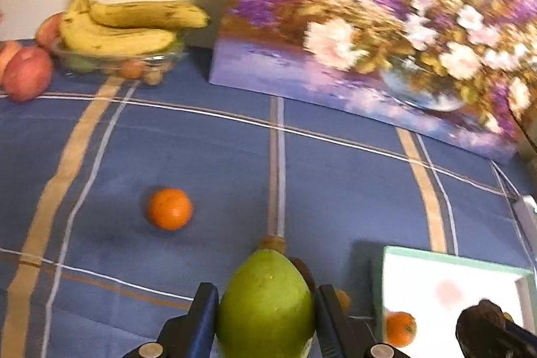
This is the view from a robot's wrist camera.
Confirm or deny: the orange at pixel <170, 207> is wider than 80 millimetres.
no
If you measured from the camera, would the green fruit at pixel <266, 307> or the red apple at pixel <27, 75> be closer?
Of the red apple at pixel <27, 75> and the green fruit at pixel <266, 307>, the one nearer the lens is the green fruit.
